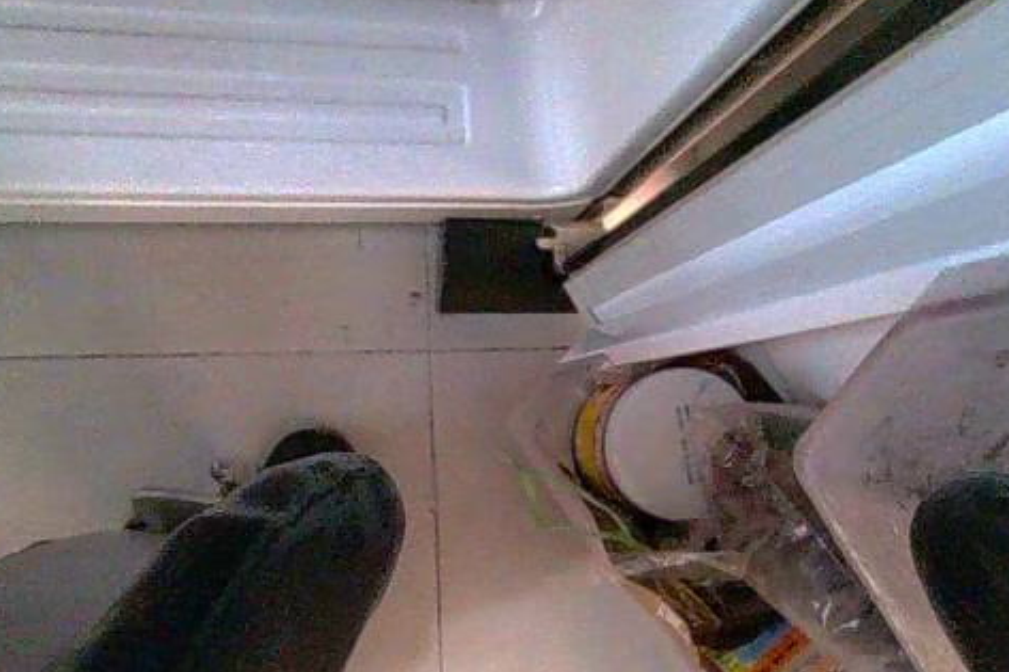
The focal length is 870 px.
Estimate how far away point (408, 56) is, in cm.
53.0
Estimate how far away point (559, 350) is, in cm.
64.7
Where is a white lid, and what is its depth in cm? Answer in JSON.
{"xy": [655, 470], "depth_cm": 44.2}
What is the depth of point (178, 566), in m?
0.07
